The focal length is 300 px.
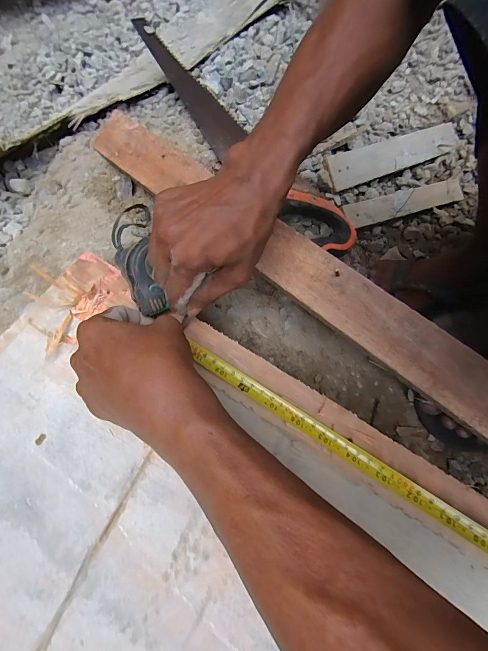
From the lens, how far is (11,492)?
232 mm

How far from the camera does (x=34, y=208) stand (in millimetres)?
413

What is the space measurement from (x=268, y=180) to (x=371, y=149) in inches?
16.91

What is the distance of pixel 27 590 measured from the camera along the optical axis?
21.2 cm

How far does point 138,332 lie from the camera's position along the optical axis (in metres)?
0.199

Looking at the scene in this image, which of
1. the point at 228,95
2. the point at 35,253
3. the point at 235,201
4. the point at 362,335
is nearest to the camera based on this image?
the point at 235,201

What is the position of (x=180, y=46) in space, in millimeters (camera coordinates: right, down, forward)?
(-138, -602, 657)

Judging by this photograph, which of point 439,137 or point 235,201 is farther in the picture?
point 439,137

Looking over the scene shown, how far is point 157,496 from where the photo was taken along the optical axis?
0.776ft

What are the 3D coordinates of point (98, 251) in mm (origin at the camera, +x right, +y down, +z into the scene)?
(-165, -83, 345)

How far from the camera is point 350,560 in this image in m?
0.117

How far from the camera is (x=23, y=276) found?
340mm

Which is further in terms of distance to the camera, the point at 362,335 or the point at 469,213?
the point at 469,213

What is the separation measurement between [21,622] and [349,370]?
0.388m

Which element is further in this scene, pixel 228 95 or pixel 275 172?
pixel 228 95

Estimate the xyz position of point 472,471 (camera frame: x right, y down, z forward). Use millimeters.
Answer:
(285, 183, 381)

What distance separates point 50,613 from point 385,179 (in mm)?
714

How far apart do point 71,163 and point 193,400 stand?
45.4 centimetres

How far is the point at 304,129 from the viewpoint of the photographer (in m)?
0.217

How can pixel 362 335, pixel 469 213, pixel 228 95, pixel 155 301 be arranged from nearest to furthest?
pixel 155 301, pixel 362 335, pixel 228 95, pixel 469 213

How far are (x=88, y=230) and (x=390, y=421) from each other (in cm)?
45.0

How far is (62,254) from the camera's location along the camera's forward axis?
13.54 inches

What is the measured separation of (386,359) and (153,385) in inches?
9.15
